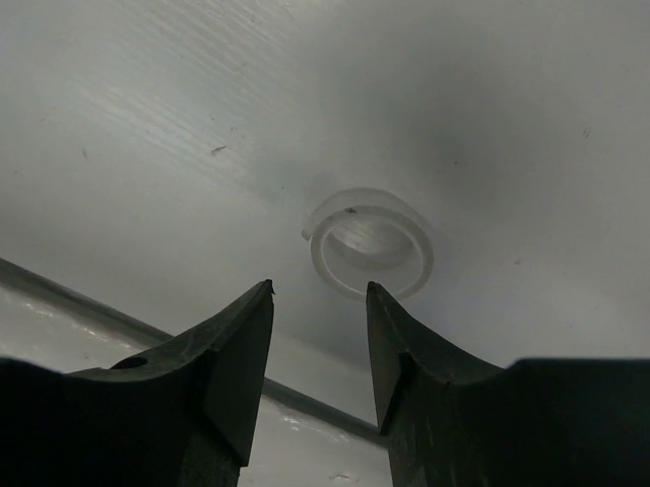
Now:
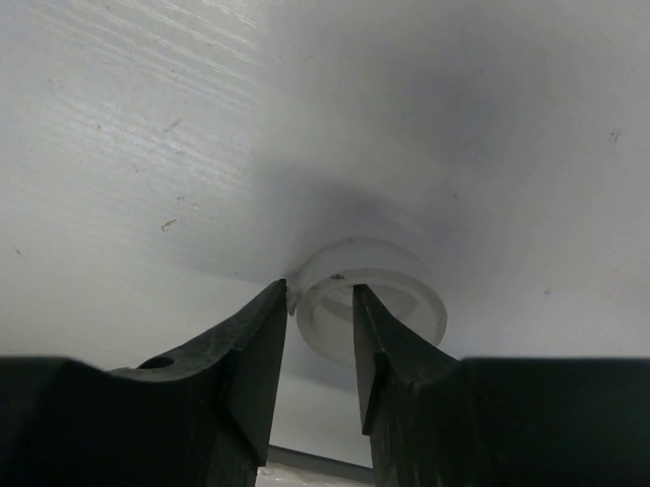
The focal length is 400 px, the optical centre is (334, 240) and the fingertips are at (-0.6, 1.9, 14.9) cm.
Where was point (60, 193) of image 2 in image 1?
[133, 105]
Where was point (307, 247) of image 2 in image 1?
[327, 188]
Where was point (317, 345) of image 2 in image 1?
[323, 272]
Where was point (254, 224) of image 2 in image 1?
[288, 162]
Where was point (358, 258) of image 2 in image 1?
[368, 201]
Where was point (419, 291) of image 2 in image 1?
[415, 236]
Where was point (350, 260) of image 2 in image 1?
[362, 202]
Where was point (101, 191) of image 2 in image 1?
[168, 109]
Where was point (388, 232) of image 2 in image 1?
[395, 187]
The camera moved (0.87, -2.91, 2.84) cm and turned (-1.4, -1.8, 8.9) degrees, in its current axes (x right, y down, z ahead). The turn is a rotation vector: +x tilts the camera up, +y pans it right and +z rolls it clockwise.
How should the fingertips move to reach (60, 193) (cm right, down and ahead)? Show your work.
In image 1: (133, 105)
Lens distortion: small
Corrected for the turn = (133, 105) rotated by (1.4, 1.8, -8.9) degrees = (128, 128)
Parallax in x = 128 - 60 = 68 px
Pixels from centre = 128 - 334 = -206 px
Depth = (focal length · move right - pixels from centre · move ahead) / parallax = (400 · 0.87 - (-206) · 2.84) / 68 = (348 - (-585.04)) / 68 = 933.04 / 68 = 13.7 cm
Right of the camera = (x - centre x) · depth / focal length = (60 - 334) · 13.7 / 400 = -9.4 cm
Down from the camera = (y - centre y) · depth / focal length = (193 - 240) · 13.7 / 400 = -1.6 cm
Offset = (right, down, depth) - fingertips = (-9.4, -1.6, 13.7) - (-0.6, 1.9, 14.9) = (-8.8, -3.5, -1.2) cm
Would the fingertips close on that exact spot? no
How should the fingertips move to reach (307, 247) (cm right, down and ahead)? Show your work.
In image 1: (327, 188)
Lens distortion: small
Corrected for the turn = (327, 188) rotated by (1.4, 1.8, -8.9) degrees = (331, 179)
Parallax in y = 179 - 247 = -68 px
Pixels from centre = 179 - 240 = -61 px
Depth = (focal length · move down - pixels from centre · move ahead) / parallax = (400 · (-2.91) - (-61) · 2.84) / (-68) = (-1164 - (-173.24)) / (-68) = -990.76 / (-68) = 14.6 cm
Right of the camera = (x - centre x) · depth / focal length = (307 - 334) · 14.6 / 400 = -1.0 cm
Down from the camera = (y - centre y) · depth / focal length = (247 - 240) · 14.6 / 400 = 0.3 cm
Offset = (right, down, depth) - fingertips = (-1.0, 0.3, 14.6) - (-0.6, 1.9, 14.9) = (-0.4, -1.6, -0.3) cm
Would the fingertips close on that exact spot? maybe
